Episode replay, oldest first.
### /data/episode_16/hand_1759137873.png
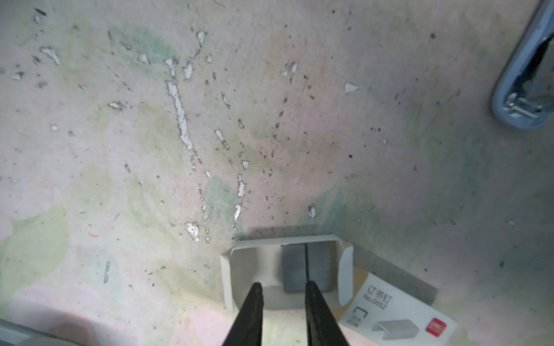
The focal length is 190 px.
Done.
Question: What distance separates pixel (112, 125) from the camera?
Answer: 10.1 cm

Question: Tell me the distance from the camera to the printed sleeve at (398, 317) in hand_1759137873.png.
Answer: 10.0 cm

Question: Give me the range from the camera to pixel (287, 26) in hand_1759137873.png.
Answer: 9.4 cm

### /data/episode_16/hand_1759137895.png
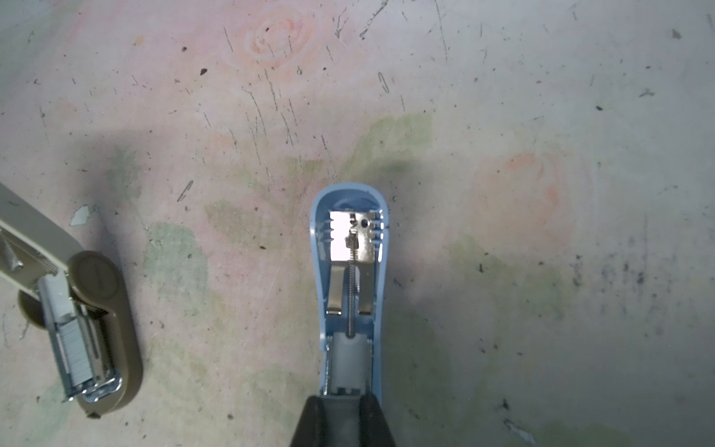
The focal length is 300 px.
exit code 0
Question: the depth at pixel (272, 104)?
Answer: 16.2 cm

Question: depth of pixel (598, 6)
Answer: 16.2 cm

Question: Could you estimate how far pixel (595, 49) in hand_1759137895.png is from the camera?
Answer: 15.6 cm

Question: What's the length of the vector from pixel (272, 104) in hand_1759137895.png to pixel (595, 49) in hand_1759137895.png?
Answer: 15.8 cm

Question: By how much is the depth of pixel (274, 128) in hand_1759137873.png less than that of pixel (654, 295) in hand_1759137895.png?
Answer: 2.4 cm

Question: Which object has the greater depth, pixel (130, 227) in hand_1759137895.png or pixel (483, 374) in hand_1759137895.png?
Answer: Pixel (130, 227) in hand_1759137895.png

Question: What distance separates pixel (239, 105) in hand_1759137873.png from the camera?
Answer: 10.0 cm

